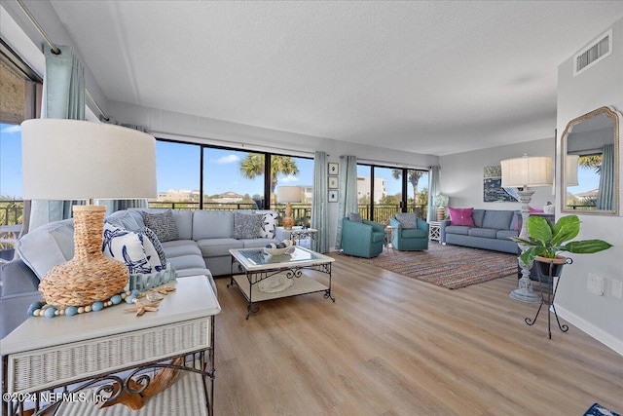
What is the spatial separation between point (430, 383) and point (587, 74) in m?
2.79

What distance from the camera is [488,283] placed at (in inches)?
131

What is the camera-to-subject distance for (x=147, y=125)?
3.78 m

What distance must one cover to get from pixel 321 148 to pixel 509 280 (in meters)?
3.85

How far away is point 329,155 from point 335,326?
3965 mm

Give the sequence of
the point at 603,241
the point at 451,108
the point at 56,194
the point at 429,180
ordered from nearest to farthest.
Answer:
1. the point at 56,194
2. the point at 603,241
3. the point at 451,108
4. the point at 429,180

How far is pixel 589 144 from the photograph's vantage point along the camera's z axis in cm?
214

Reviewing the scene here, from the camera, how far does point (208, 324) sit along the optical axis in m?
1.01

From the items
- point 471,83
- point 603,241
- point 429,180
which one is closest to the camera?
point 603,241

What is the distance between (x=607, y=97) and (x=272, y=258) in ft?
10.2

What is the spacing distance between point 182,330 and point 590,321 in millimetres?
2942

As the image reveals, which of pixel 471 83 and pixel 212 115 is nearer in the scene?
pixel 471 83

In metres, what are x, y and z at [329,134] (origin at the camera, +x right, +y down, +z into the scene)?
(0.37, -1.48, 5.20)

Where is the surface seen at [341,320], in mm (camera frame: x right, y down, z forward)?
(264, 996, 2273)

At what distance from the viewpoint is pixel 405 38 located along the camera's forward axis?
84.6 inches

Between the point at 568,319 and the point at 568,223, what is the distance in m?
0.92

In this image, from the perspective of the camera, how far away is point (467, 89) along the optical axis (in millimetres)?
3092

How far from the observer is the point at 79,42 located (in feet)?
7.28

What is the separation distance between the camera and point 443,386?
4.75 ft

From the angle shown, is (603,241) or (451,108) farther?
(451,108)

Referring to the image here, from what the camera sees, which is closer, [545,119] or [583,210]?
[583,210]

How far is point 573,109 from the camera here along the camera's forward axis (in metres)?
2.31

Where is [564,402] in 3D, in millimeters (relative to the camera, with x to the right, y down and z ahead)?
(1311, 1011, 1327)
